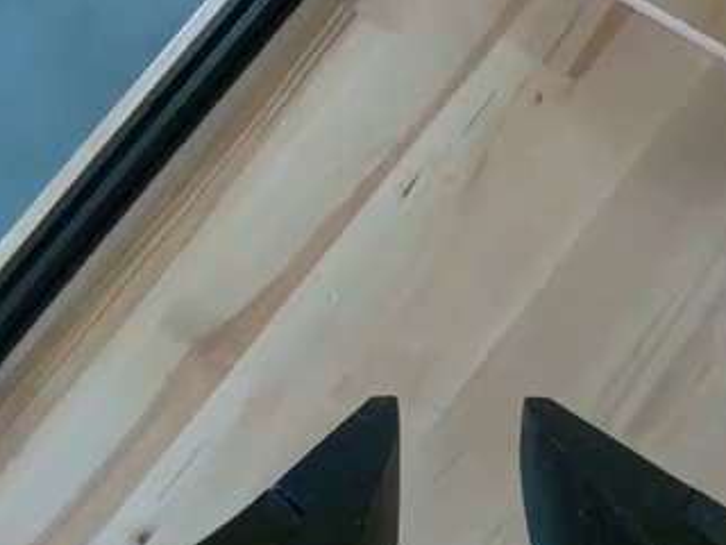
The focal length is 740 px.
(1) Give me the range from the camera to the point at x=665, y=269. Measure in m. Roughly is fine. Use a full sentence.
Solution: The range from the camera to the point at x=665, y=269 is 0.31 m.
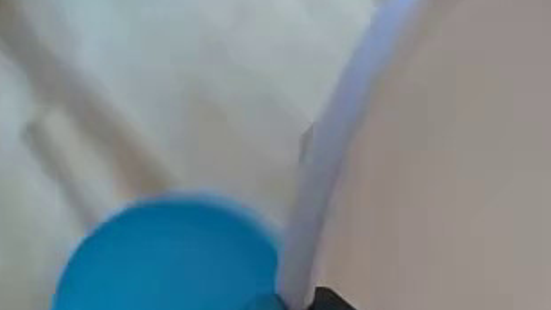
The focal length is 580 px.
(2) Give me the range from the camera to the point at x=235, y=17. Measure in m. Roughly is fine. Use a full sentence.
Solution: The range from the camera to the point at x=235, y=17 is 0.60 m.
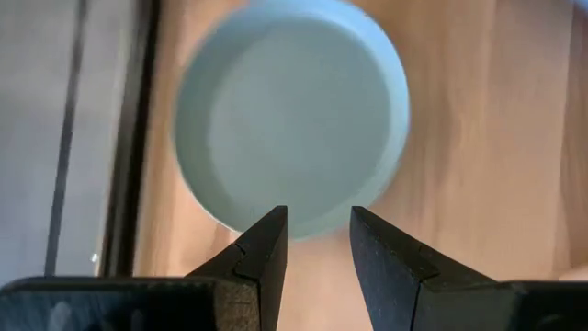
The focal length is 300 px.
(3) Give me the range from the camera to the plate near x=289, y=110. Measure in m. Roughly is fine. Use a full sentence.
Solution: The range from the camera to the plate near x=289, y=110 is 0.24 m.
